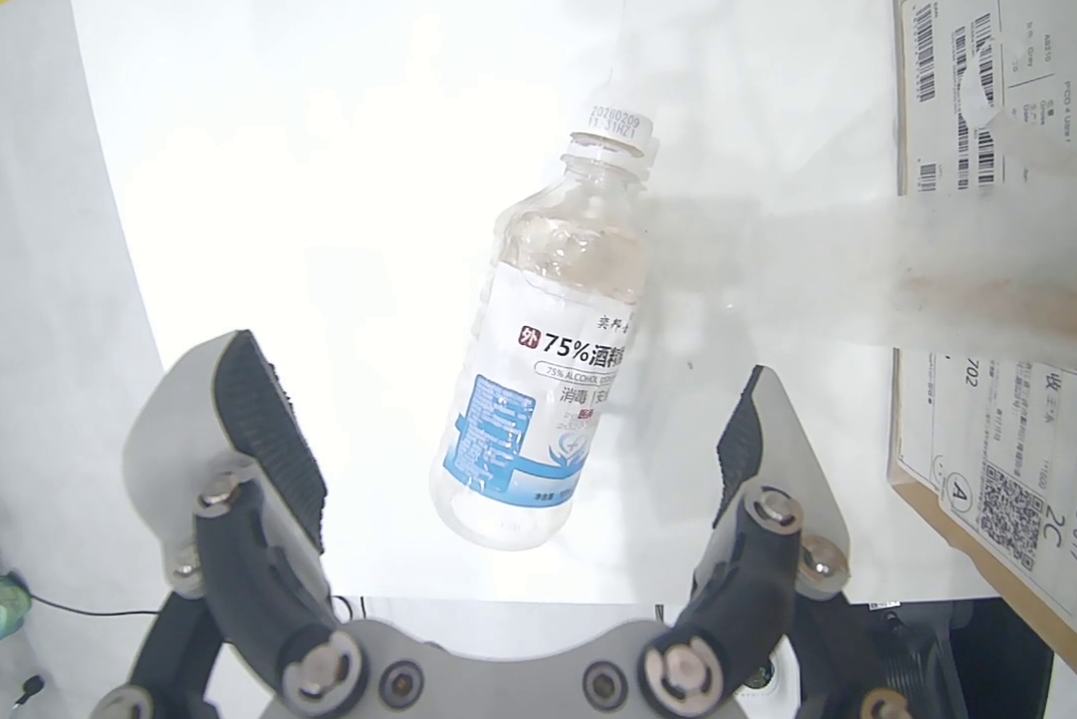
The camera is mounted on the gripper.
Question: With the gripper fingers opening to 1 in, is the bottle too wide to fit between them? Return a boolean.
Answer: True

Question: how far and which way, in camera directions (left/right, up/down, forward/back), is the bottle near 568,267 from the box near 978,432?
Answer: 5.8 in left, then 2.3 in up, then 0.2 in forward

